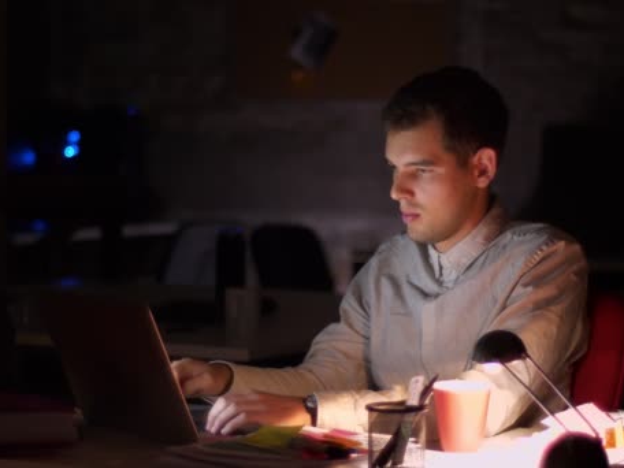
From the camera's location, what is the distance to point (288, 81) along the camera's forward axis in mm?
6745

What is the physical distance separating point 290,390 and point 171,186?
4.74m

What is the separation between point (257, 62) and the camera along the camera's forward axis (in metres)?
6.78

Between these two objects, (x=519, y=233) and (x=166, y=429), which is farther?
(x=519, y=233)

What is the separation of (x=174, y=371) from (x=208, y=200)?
4.88 m

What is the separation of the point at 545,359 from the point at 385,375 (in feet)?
1.48

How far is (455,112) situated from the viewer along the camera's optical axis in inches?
98.1

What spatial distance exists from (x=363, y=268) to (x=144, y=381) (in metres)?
0.87

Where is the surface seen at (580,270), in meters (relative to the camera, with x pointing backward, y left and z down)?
(-2.42, -0.54, 0.07)

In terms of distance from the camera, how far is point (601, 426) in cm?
199

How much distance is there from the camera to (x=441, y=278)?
2.61 metres

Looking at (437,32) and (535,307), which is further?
(437,32)

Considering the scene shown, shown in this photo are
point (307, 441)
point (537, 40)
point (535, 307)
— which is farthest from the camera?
point (537, 40)

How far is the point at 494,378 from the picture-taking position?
221cm

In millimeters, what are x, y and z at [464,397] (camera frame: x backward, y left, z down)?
(-1923, -242, 260)

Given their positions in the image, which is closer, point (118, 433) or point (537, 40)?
point (118, 433)

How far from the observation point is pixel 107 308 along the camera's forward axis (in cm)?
202

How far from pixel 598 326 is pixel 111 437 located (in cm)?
99

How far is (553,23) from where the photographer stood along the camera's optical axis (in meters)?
6.39

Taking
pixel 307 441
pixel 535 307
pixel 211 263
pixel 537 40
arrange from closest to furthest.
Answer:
1. pixel 307 441
2. pixel 535 307
3. pixel 211 263
4. pixel 537 40

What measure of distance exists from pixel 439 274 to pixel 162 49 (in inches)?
184

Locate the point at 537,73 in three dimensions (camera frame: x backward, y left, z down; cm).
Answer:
(-641, -120, -85)

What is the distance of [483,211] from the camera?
259cm
